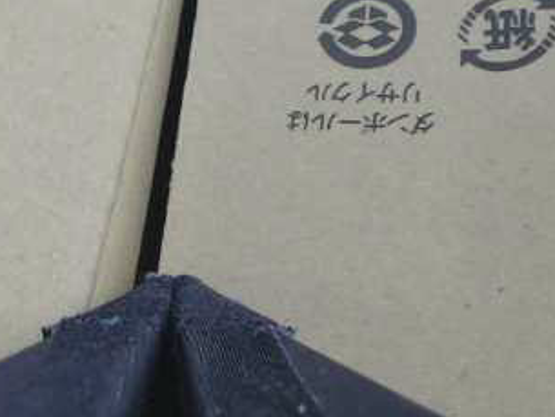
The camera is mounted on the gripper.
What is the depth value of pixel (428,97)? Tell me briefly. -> Pixel (428,97) lies at roughly 6.9in from the camera.
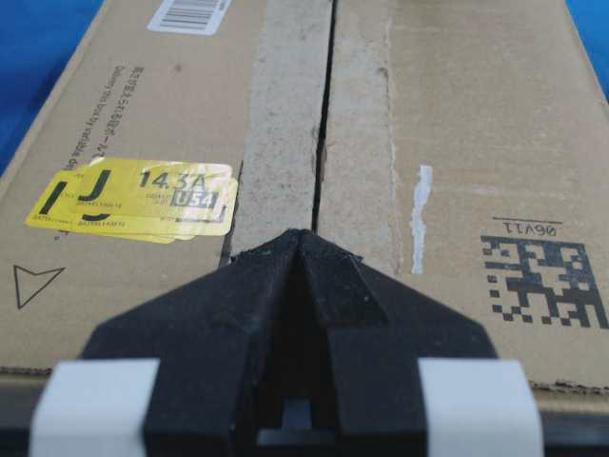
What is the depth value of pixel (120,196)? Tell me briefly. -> Pixel (120,196) lies at roughly 8.1in from the camera.
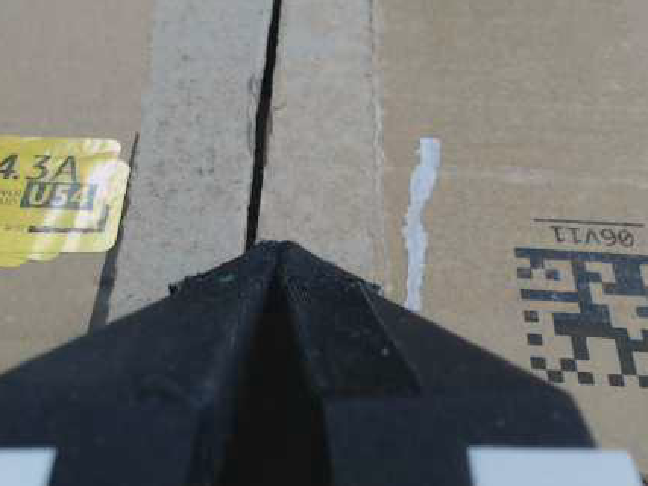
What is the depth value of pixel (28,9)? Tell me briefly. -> Pixel (28,9) lies at roughly 9.8in from the camera.
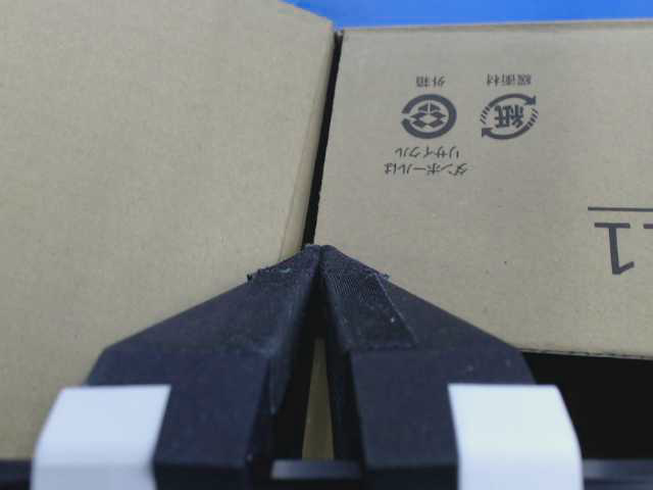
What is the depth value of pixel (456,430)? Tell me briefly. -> Pixel (456,430) lies at roughly 2.6in from the camera.
